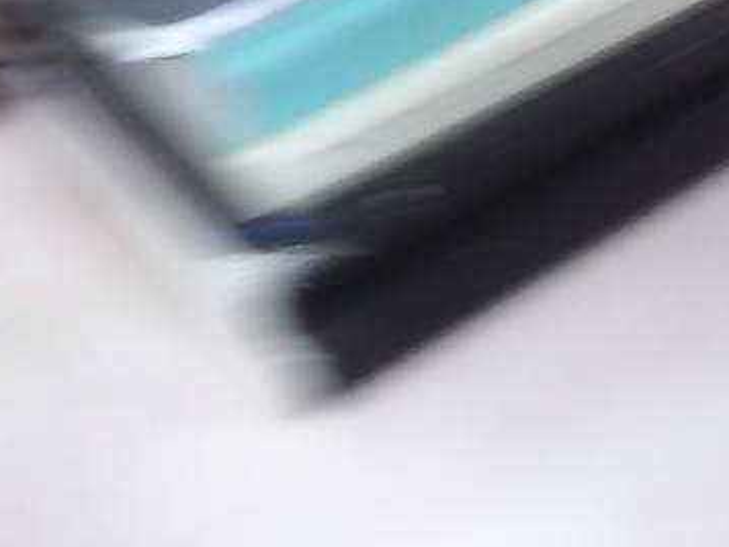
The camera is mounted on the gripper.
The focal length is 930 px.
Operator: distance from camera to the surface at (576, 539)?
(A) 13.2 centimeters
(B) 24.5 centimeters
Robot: B
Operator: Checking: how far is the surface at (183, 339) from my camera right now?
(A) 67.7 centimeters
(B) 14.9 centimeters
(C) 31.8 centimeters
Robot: C
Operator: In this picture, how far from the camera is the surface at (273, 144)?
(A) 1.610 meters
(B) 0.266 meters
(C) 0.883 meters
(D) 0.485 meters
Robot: B
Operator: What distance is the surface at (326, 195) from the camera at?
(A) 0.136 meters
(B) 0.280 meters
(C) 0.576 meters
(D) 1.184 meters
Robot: B
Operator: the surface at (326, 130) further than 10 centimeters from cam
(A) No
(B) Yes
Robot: B
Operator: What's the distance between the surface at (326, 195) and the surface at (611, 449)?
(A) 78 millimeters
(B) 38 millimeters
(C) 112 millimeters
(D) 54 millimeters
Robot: C
